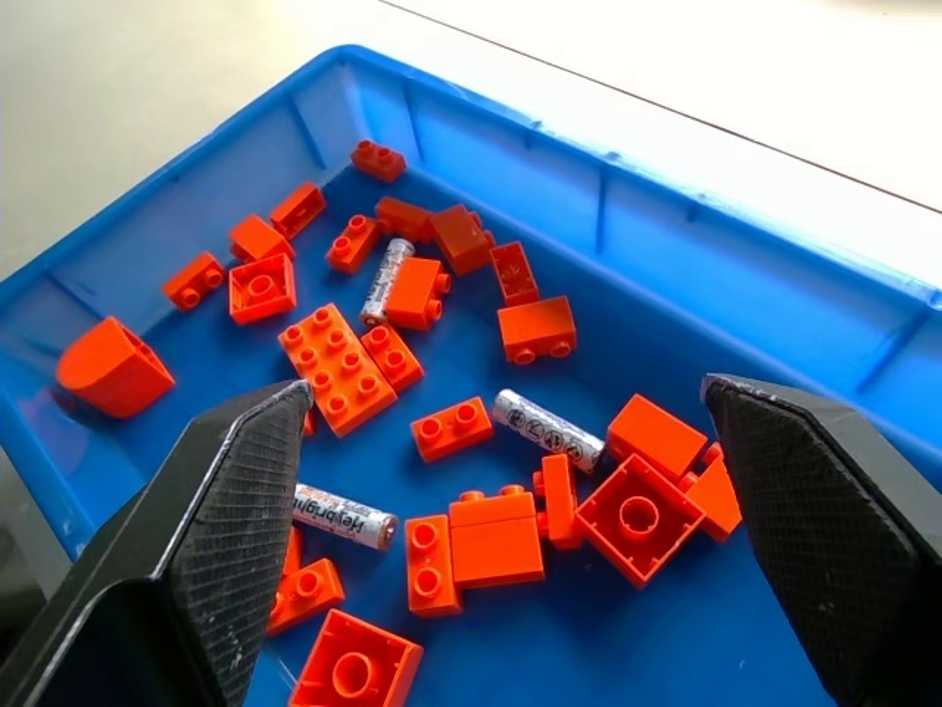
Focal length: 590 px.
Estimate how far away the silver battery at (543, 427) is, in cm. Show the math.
Actual size ≈ 4.4 cm
Opposite edges: (495, 400), (597, 459)
Size in the image = sqrt((597 - 495)^2 + (459 - 400)^2) = 118 px
Depth = focal length * actual size / size in the image = 590 * 4.4 / 118 = 22.0 cm
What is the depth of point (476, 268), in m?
0.275
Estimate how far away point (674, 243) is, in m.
0.220
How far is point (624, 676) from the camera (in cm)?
17.5
